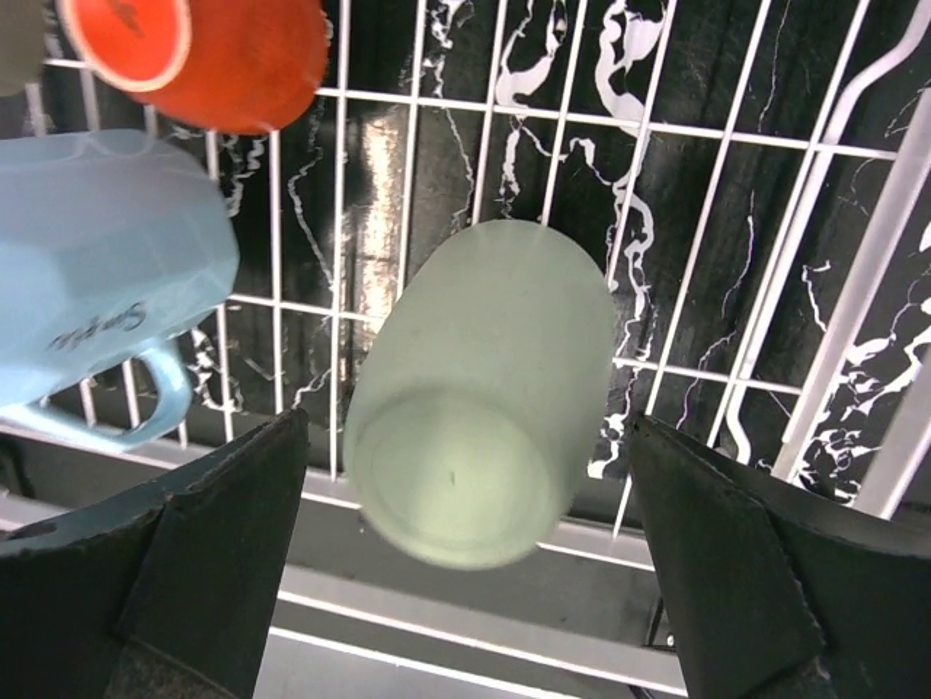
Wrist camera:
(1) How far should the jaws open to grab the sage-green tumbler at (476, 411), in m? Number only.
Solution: 0.061
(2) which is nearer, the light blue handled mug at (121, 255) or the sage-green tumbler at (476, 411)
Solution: sage-green tumbler
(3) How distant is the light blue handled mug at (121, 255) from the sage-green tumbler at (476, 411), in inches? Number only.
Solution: 5.1
